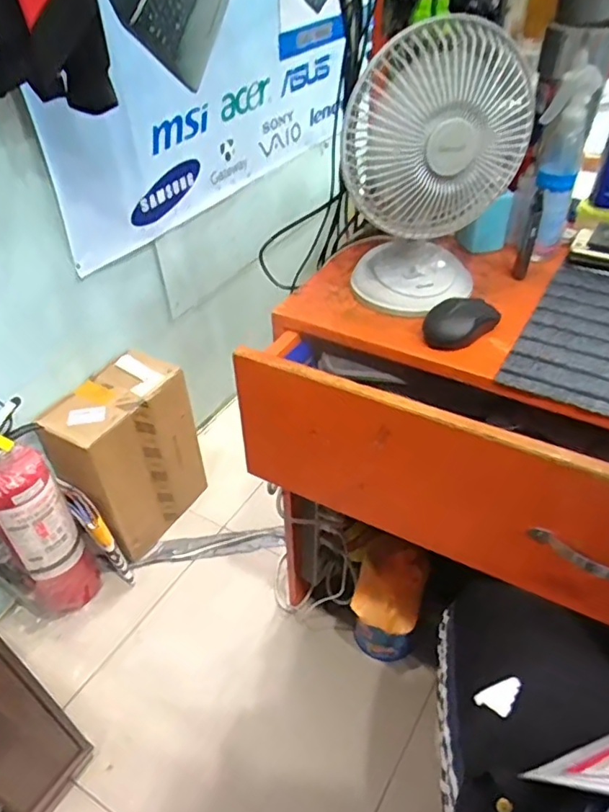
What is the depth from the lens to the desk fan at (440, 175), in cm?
64.7
